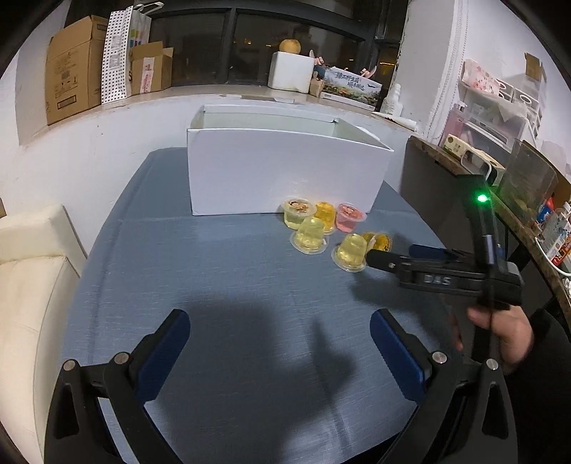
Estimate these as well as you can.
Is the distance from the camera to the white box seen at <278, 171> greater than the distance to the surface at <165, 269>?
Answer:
yes
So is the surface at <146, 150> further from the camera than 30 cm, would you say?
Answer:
yes
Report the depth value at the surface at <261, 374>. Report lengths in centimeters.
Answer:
roughly 15.5 cm
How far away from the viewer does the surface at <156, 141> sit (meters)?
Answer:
roughly 0.454 m
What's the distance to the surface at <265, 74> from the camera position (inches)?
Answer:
roughly 32.5 in
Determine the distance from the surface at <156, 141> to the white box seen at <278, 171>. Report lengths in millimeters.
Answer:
roughly 411 mm
